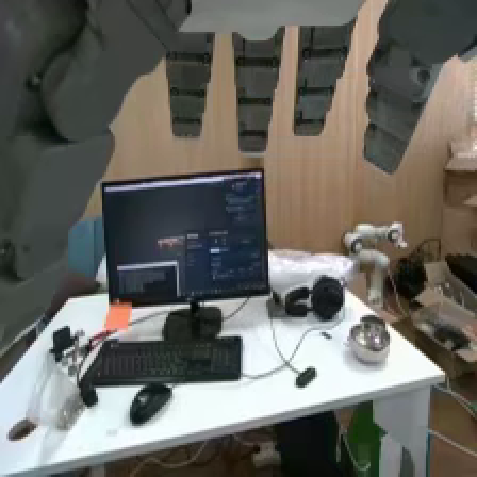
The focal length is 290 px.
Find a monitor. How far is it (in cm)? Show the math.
Pixel: (194, 241)
Opposite edges: (107, 263), (266, 250)
Apparent size = √((266 − 107)² + (263 − 250)²) = 160 px
True size ≈ 53.9 cm
Depth = focal length × true size ÷ apparent size = 290 × 53.9 ÷ 160 = 97.7 cm
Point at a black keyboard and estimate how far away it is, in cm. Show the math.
Pixel: (118, 363)
Opposite edges: (92, 364), (238, 358)
Apparent size = √((238 − 92)² + (364 − 358)²) = 146 px
True size ≈ 43.0 cm
Depth = focal length × true size ÷ apparent size = 290 × 43.0 ÷ 146 = 85.4 cm
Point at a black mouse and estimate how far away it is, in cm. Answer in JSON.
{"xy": [152, 399], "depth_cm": 69.1}
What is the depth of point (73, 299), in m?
1.288
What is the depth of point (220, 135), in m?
2.683
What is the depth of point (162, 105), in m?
2.550
